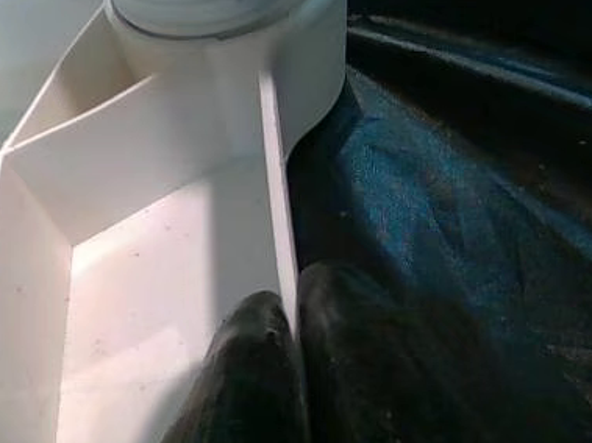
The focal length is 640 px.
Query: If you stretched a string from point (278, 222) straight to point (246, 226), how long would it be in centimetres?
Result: 4.7
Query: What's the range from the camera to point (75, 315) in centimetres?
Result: 14.8
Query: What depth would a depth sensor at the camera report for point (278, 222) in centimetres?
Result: 10.7
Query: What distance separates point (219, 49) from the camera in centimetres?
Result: 13.5
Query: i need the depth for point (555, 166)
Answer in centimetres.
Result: 14.9
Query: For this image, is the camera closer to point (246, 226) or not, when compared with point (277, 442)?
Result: nope
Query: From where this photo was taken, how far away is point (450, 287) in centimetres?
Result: 13.1
